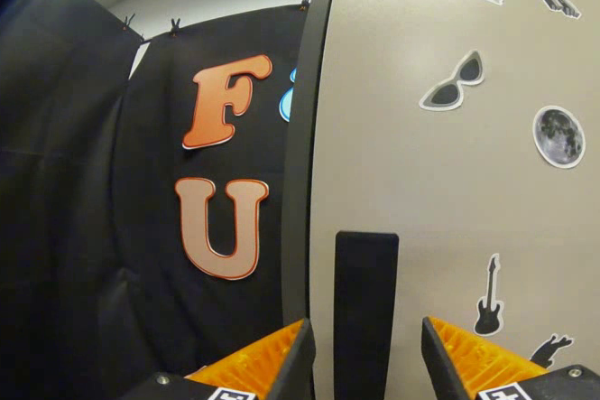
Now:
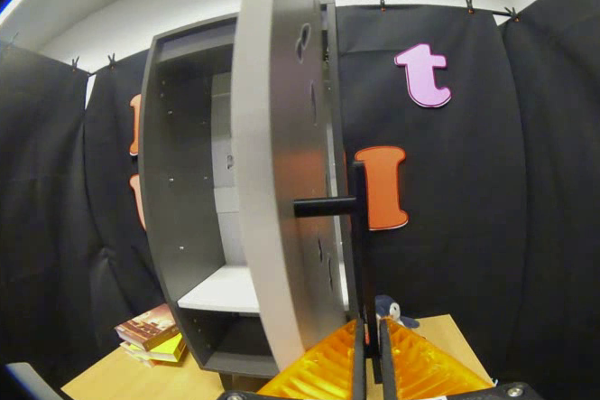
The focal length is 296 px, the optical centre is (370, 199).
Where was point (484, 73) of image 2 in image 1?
hidden
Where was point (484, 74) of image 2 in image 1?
hidden
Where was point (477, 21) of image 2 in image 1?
hidden
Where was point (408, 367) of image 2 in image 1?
on the gripper
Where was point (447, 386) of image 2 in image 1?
on the gripper
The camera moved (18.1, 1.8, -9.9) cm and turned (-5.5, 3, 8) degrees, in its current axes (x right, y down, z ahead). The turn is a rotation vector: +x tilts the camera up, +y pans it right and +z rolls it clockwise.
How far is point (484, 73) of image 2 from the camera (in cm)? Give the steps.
In image 1: hidden, so can't triangulate
Depth ≈ 85.1 cm
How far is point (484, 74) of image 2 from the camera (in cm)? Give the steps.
In image 1: hidden, so can't triangulate
Depth ≈ 85.1 cm
